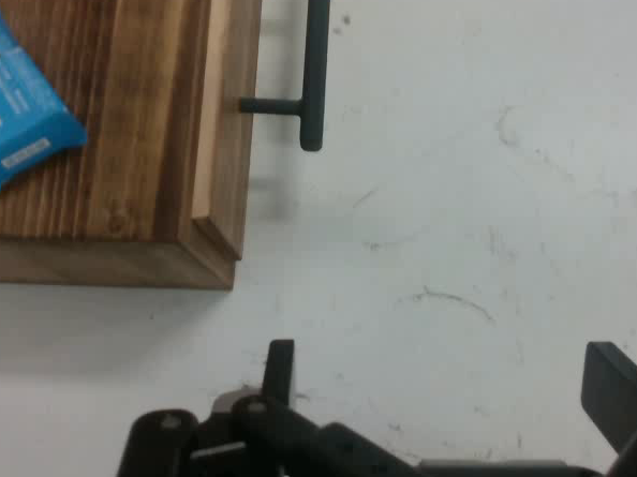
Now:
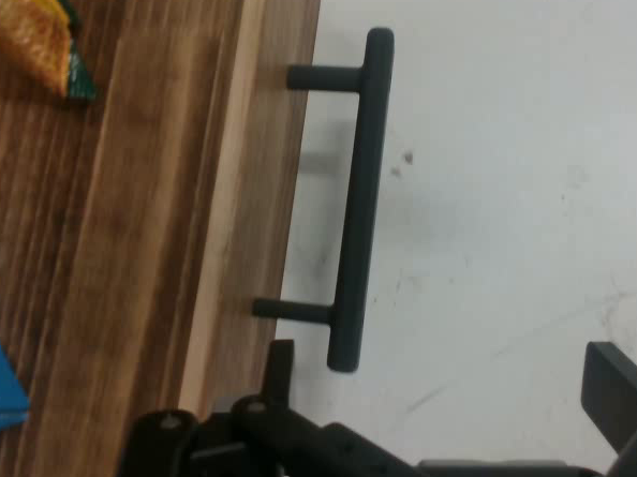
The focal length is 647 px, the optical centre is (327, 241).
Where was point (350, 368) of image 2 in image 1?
[316, 146]
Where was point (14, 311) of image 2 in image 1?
[67, 73]
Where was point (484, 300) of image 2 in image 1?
[410, 121]
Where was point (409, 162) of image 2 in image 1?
[347, 23]
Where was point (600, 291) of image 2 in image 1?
[494, 108]
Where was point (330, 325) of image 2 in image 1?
[300, 116]
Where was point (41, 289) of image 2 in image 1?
[87, 57]
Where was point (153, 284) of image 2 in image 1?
[176, 48]
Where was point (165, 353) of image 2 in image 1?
[189, 95]
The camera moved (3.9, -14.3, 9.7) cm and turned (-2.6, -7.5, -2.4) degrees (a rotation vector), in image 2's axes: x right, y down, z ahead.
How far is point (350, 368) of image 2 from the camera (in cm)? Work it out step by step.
In image 1: (316, 146)
Lens distortion: small
Corrected for the turn = (316, 146) rotated by (2.6, 7.5, 2.4) degrees = (406, 116)
Disparity in y = 116 − 368 = -252 px
Pixels from centre = 116 − 241 = -125 px
Depth = (focal length × move down − pixels from centre × move ahead) / disparity = (647 × (-14.3) − (-125) × 9.7) / (-252) = (-9252.1 − (-1212.5)) / (-252) = -8039.6 / (-252) = 31.9 cm
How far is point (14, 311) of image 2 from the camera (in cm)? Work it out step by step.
In image 1: (67, 73)
Lens distortion: small
Corrected for the turn = (67, 73) rotated by (2.6, 7.5, 2.4) degrees = (166, 40)
Disparity in y = 40 − 311 = -271 px
Pixels from centre = 40 − 241 = -201 px
Depth = (focal length × move down − pixels from centre × move ahead) / disparity = (647 × (-14.3) − (-201) × 9.7) / (-271) = (-9252.1 − (-1949.7)) / (-271) = -7302.4 / (-271) = 26.9 cm
